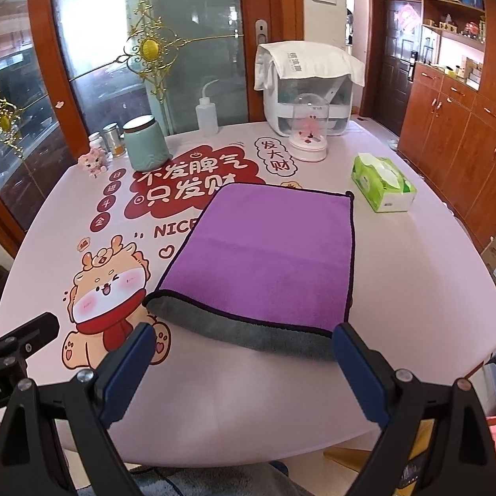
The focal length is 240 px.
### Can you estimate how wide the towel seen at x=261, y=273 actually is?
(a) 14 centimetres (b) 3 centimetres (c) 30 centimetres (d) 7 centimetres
c

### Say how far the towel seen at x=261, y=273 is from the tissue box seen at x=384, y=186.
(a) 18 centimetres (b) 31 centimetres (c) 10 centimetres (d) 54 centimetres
b

